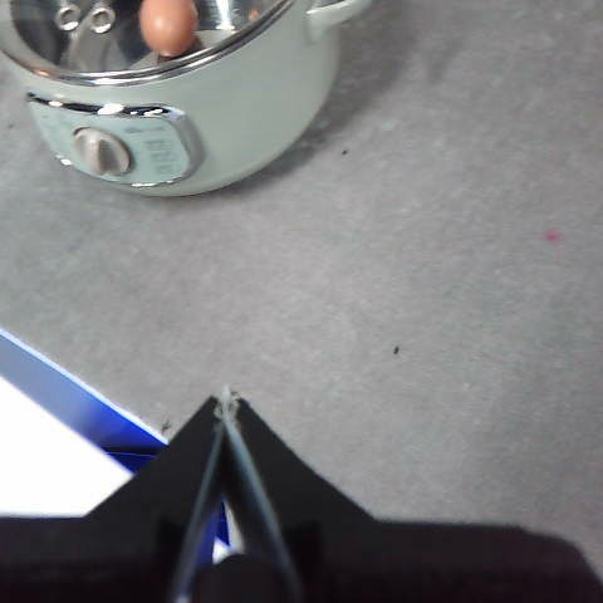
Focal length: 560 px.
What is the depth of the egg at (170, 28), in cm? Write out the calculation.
Actual span ≈ 4.1 cm
Edge pixels: (141, 28), (196, 28)
Span in pixels = 196 - 141 = 55 px
Depth = focal length × actual span / span in pixels = 560 × 4.1 / 55 = 41.7 cm
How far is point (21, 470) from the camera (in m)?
0.381
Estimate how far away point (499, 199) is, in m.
0.402
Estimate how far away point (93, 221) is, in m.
0.455
